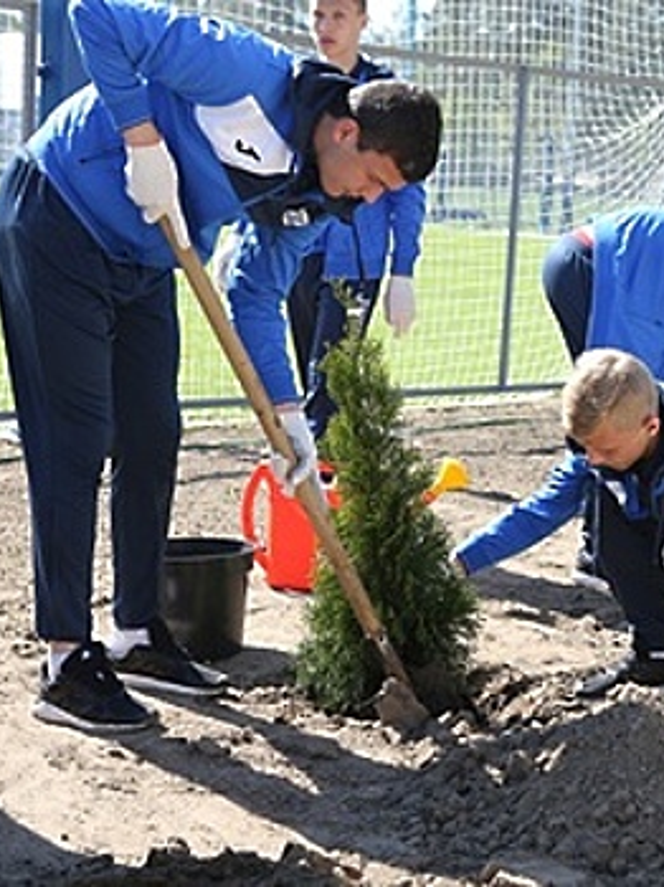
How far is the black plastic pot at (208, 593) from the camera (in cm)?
530.9
